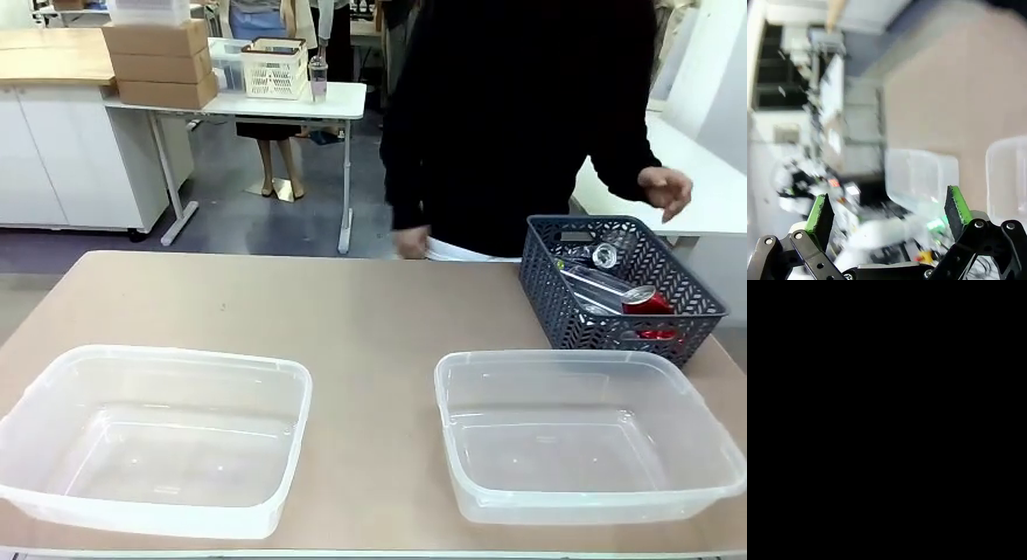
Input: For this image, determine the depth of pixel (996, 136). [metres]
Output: approx. 0.501 m
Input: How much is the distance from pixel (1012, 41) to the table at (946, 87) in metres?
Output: approx. 0.278 m
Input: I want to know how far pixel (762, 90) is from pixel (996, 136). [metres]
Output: approx. 4.313 m
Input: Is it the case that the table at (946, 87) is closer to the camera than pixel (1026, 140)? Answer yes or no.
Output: no
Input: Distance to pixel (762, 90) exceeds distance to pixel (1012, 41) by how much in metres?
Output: approx. 3.238 m
